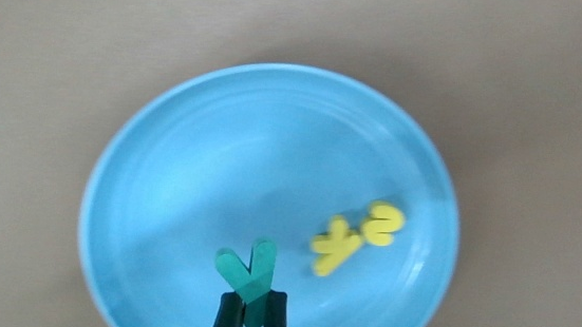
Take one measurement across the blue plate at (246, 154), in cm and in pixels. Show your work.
Physical size ≈ 19.6 cm
Edges: (80, 215), (455, 208)
Apparent size = √((455 − 80)² + (215 − 208)²) = 375 px
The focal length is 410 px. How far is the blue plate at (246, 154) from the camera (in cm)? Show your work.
Depth = focal length × physical size / apparent size = 410 × 19.6 / 375 = 21.4 cm
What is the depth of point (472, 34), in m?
0.213
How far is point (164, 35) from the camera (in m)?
0.208
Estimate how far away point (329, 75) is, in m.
0.194
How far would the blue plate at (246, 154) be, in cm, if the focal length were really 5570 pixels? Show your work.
Depth = focal length × physical size / apparent size = 5570 × 19.6 / 375 = 291.1 cm
